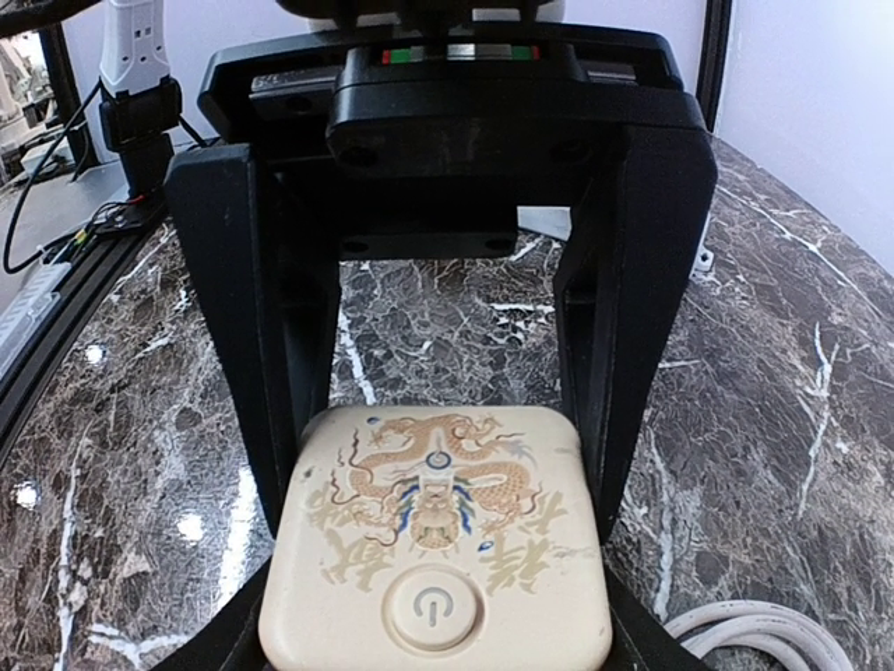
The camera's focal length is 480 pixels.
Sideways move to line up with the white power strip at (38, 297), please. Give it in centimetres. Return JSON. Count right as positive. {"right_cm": -35.7}
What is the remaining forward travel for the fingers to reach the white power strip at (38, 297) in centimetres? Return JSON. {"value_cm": 24.8}
